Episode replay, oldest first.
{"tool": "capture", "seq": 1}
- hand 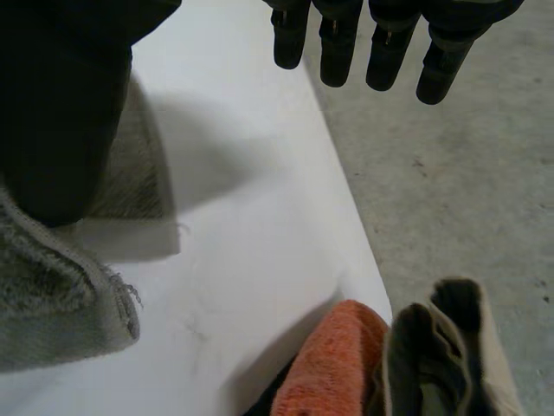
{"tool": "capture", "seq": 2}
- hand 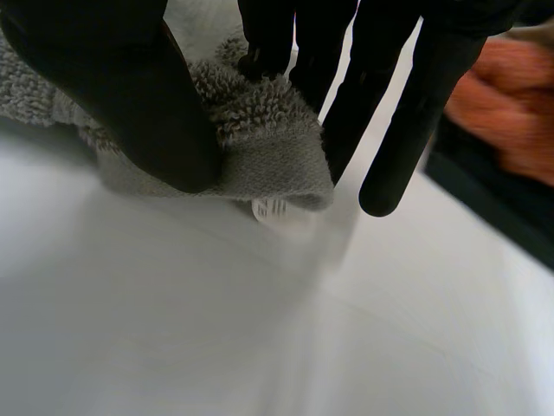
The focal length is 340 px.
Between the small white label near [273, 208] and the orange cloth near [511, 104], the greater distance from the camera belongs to the orange cloth.
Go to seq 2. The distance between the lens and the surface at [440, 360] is 156 mm.
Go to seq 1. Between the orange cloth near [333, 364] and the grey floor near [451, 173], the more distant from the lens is the grey floor.
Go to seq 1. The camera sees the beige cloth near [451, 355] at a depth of 211 mm.
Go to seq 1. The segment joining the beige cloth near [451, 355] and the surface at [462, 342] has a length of 20 mm.
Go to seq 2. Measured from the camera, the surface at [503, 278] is 208 mm away.
